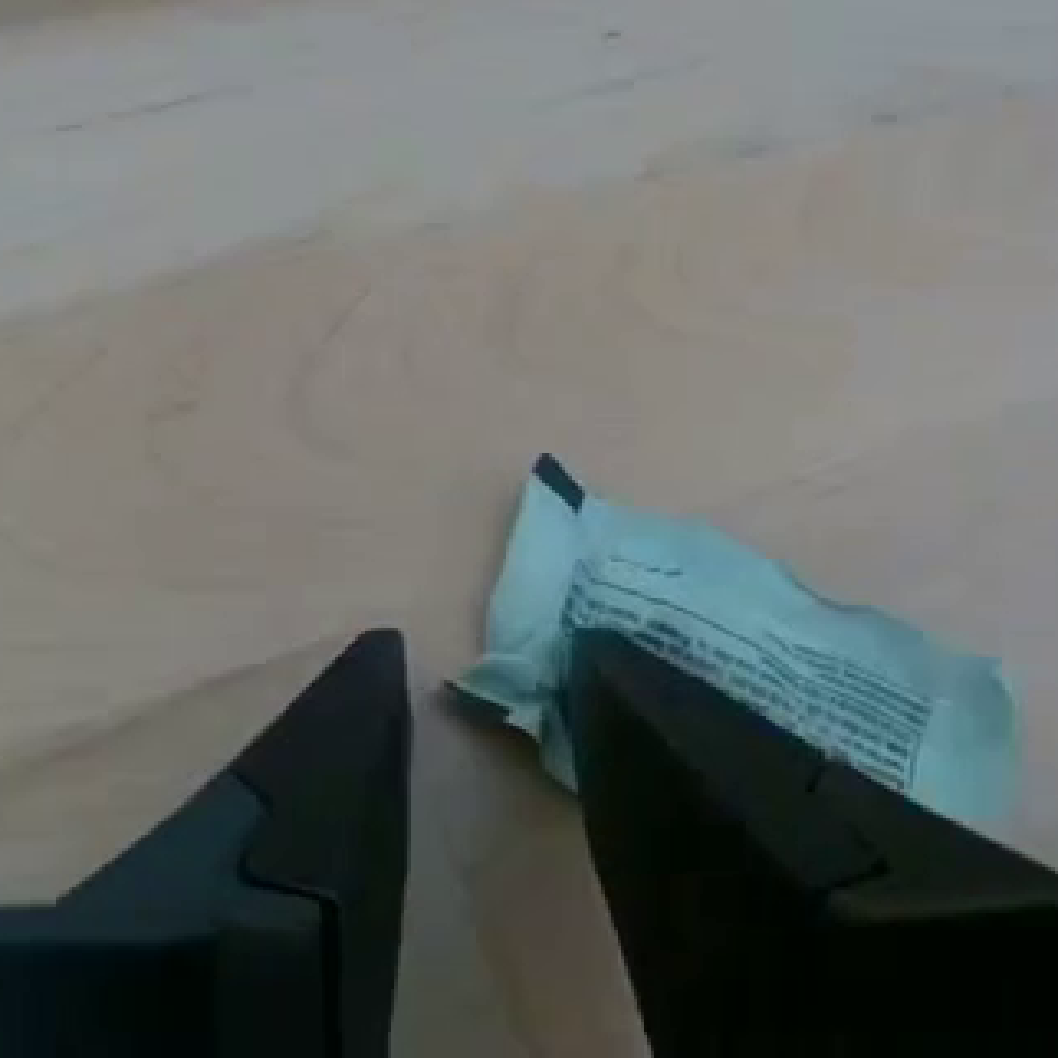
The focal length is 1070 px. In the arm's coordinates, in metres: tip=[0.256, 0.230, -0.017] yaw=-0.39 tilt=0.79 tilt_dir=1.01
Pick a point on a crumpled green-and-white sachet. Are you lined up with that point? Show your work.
Crumpled green-and-white sachet: at (747, 648)
Spot straight below the gripper: (478, 663)
Error right in the image: about 0.020 m
Error up in the image: about -0.002 m
Image right, in the arm's axes = (cos(yaw), sin(yaw)) = (cos(-0.39), sin(-0.39)) = (0.925, -0.380)
Image up, in the arm's axes = (-sin(yaw), cos(yaw)) = (0.380, 0.925)
Move = error right * image right + error up * image up = 0.020 * (0.925, -0.380) + (-0.002) * (0.380, 0.925) = (0.018, -0.009) m
Target = tip + move = (0.256, 0.230) + (0.018, -0.009) = (0.274, 0.221) m
Length of the move = sqrt(0.018^2 + (-0.009)^2) = 0.02012 m
Lined up (within 0.02 m)? 0.02012 >= 0.02, so no
